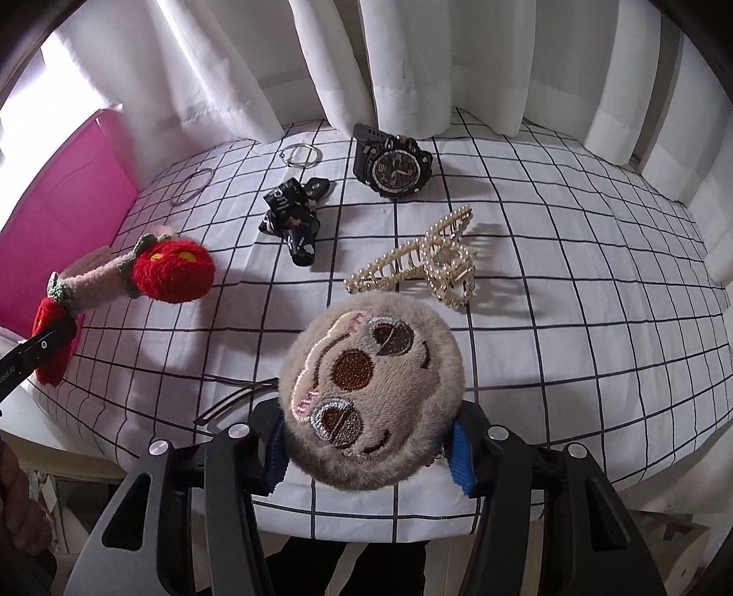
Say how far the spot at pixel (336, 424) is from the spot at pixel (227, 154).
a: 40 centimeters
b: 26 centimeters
a
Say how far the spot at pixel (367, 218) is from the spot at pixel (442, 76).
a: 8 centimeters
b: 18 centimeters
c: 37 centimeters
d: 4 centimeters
b
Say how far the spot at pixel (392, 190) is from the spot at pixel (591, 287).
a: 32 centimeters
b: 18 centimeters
b
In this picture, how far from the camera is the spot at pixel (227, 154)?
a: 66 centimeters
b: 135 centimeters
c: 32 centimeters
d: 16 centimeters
c
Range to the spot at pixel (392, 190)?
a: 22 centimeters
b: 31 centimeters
a
